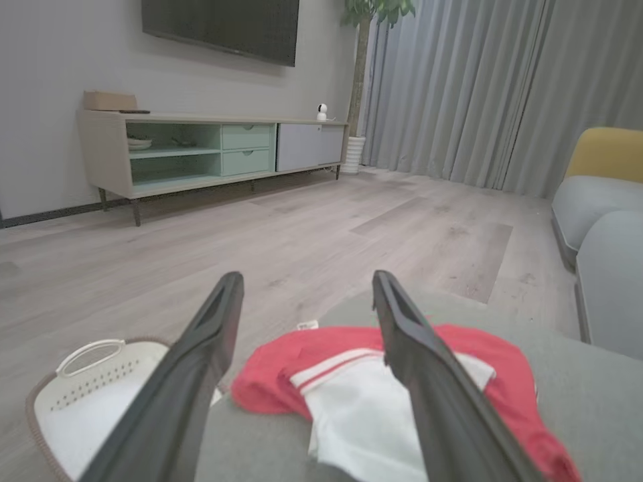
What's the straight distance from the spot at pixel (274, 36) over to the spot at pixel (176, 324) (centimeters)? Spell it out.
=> Two hundred sixteen centimetres
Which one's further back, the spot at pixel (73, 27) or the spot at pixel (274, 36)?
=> The spot at pixel (274, 36)
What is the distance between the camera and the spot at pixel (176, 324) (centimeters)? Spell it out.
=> Ninety centimetres
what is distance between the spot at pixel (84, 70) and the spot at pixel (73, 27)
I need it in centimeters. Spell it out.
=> Eighteen centimetres
